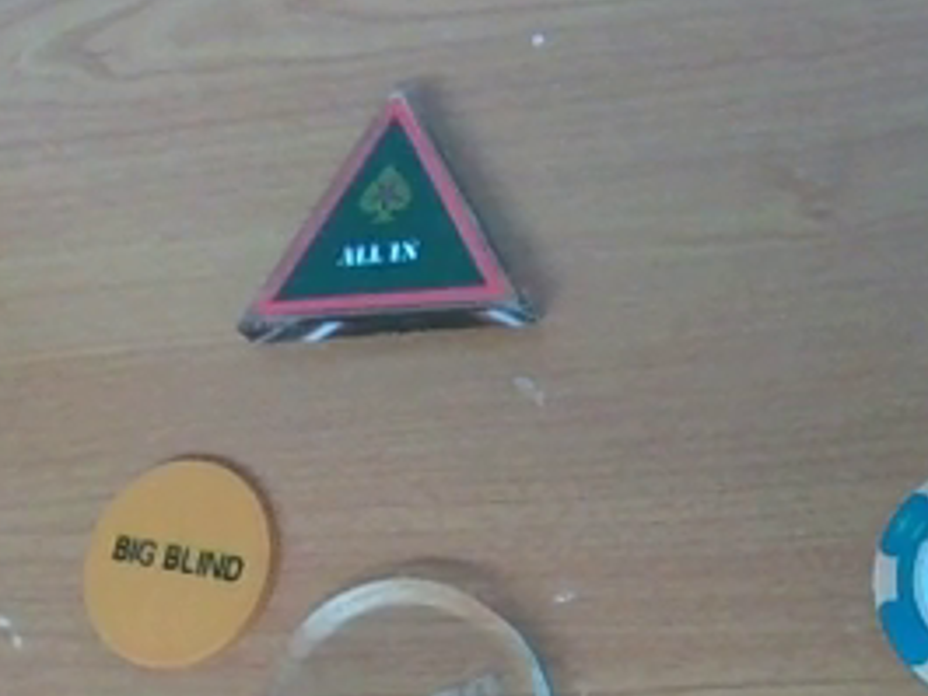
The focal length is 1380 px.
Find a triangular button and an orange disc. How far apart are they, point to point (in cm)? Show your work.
Triangular button: at (390, 257), depth ≈ 30.3 cm
Orange disc: at (180, 543), depth ≈ 31.2 cm
Difference in the image plane ≈ 7.9 cm
Depth difference = 31.2 - 30.3 = 0.9 cm
Total distance = sqrt(difference in the image plane^2 + depth difference^2) = sqrt(7.9^2 + 0.9^2) = 8.0 cm
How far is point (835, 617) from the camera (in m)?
0.25
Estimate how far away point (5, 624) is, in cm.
32.9
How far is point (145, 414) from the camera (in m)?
0.33
